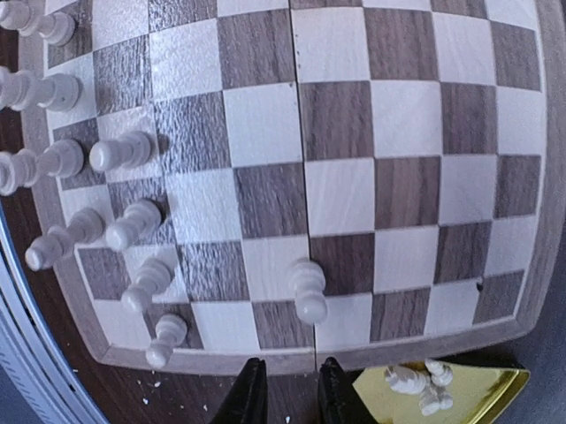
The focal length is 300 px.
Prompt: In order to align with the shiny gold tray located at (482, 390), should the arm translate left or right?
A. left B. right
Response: B

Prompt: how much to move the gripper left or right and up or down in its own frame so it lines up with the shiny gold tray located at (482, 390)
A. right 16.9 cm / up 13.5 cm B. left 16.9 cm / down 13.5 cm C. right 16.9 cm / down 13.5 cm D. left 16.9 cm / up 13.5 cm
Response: C

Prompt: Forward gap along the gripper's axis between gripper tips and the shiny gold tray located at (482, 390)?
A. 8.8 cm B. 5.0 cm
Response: B

